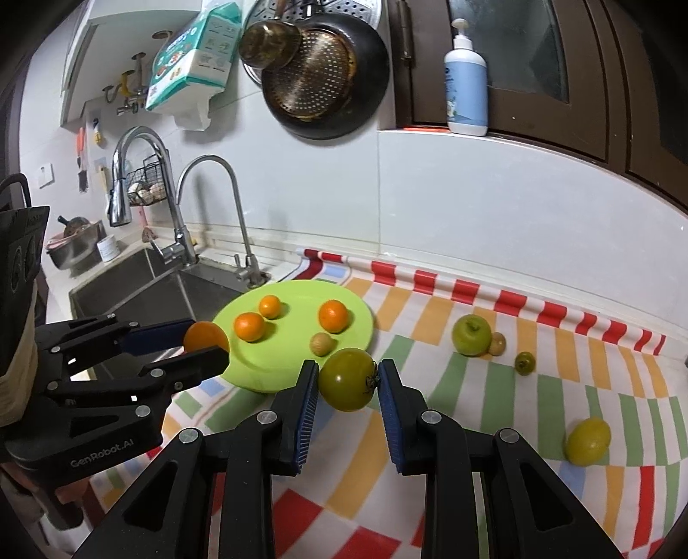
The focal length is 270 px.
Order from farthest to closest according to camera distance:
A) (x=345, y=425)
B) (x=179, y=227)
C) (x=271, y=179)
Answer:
1. (x=179, y=227)
2. (x=271, y=179)
3. (x=345, y=425)

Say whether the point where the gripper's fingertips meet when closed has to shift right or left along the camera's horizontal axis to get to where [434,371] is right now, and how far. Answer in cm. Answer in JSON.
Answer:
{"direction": "right", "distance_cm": 9.7}

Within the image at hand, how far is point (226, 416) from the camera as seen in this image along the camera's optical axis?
0.774 ft

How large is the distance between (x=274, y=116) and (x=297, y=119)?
0.070m

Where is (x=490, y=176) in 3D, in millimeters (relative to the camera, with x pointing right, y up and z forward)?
(191, 161, 291)

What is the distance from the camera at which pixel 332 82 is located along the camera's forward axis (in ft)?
0.904

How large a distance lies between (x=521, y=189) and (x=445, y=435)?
0.345m

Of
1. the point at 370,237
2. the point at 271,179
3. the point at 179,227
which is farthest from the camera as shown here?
the point at 179,227

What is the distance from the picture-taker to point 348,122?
0.324 meters

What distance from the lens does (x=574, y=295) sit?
0.297m

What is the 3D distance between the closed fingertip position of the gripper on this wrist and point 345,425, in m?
0.134

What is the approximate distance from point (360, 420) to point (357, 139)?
1.236ft

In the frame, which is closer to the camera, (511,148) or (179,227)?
(511,148)

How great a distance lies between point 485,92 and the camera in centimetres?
24.3

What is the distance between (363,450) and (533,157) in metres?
0.392

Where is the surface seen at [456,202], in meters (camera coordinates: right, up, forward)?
(0.154, 0.132, 0.336)

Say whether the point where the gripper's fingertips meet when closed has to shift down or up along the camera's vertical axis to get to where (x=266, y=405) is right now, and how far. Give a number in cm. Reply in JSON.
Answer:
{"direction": "down", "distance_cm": 7.7}

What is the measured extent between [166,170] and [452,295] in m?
0.666

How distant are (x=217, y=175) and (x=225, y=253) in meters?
0.197

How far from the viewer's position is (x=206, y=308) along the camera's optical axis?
447 millimetres

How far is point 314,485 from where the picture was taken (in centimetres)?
18.0

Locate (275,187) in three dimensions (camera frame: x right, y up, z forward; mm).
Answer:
(-141, 213, 473)

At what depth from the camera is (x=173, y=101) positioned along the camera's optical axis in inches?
13.38

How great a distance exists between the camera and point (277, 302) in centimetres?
36.1

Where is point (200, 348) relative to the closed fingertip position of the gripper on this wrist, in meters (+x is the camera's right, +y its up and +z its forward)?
(-0.092, 0.005, 0.014)

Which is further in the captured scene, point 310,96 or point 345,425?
point 310,96

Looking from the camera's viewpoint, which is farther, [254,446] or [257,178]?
[257,178]
